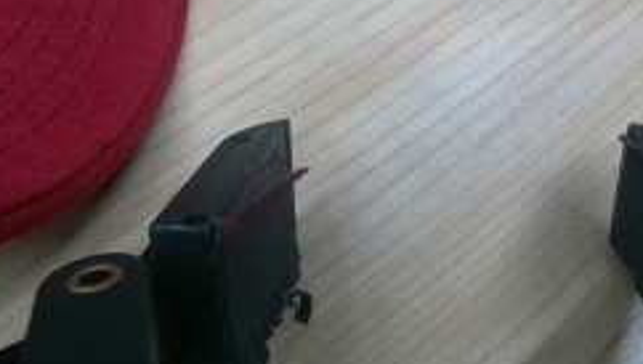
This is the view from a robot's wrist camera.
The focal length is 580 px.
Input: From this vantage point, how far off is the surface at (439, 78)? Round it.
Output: 5 inches
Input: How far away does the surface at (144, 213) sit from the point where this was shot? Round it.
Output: 5 inches
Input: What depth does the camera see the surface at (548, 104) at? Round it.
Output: 5 inches
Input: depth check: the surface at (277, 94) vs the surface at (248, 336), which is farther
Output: the surface at (277, 94)
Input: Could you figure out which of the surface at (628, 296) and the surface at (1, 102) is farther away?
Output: the surface at (1, 102)
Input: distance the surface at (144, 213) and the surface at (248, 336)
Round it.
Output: 2 inches
